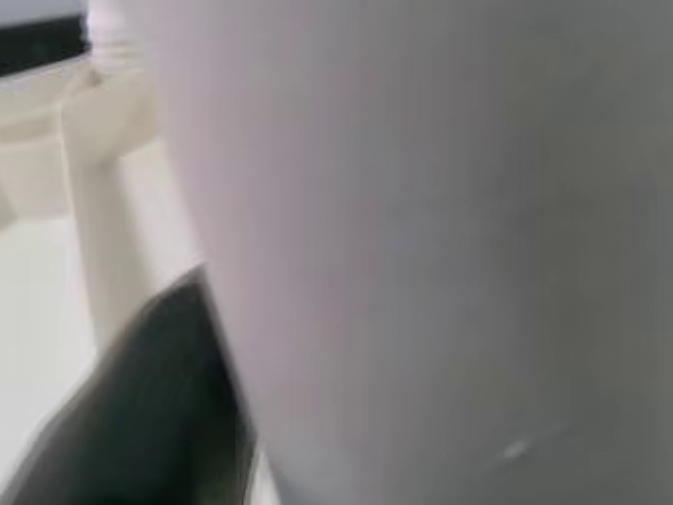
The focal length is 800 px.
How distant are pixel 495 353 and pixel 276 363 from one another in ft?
0.053

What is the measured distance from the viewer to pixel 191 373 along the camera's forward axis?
70 millimetres

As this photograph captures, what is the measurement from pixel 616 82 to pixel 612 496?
0.094 feet

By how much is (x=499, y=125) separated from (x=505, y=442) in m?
0.022

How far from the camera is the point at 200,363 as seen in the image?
0.233 ft

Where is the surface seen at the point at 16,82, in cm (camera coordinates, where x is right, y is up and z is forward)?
(-14.8, 7.9, 37.4)

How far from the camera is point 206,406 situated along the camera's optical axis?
0.069 meters

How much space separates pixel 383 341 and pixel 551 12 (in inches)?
0.93

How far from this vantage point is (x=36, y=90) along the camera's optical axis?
36.9 centimetres

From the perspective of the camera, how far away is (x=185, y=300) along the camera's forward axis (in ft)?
0.251

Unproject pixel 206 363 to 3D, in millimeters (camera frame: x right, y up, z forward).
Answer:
(-11, -10, 71)

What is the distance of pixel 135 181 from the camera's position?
13.29 inches

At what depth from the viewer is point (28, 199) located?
0.345m

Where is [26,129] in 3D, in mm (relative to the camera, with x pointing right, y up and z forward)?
(-139, 55, 363)

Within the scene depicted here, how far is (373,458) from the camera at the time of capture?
0.057 metres

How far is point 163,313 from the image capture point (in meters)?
0.076
